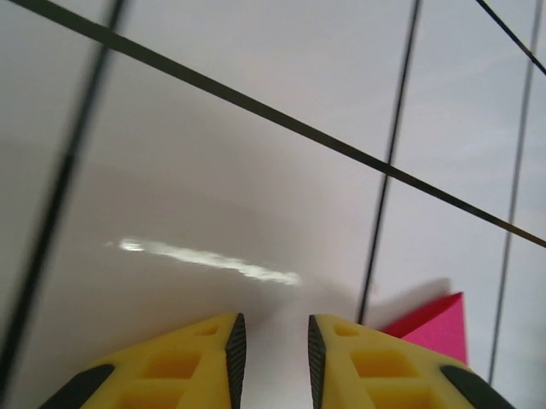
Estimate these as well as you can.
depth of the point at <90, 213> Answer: ~0.077 m.
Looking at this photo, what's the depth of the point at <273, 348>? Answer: ~0.102 m.
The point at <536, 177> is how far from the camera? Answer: ~0.194 m.
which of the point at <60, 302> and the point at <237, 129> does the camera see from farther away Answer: The point at <237, 129>.
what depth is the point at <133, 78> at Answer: ~0.081 m.
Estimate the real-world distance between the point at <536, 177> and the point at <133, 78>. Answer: ~0.219 m.
